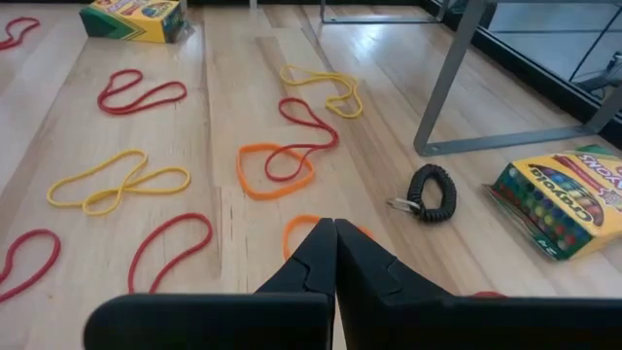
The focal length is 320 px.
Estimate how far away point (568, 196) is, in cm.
21.6
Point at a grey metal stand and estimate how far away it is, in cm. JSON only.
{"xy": [437, 149], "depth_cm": 28.5}
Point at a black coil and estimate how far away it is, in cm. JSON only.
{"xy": [431, 215], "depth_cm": 21.8}
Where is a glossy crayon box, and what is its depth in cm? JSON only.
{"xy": [562, 186], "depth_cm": 22.3}
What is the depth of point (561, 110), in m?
0.35
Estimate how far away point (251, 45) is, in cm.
40.5
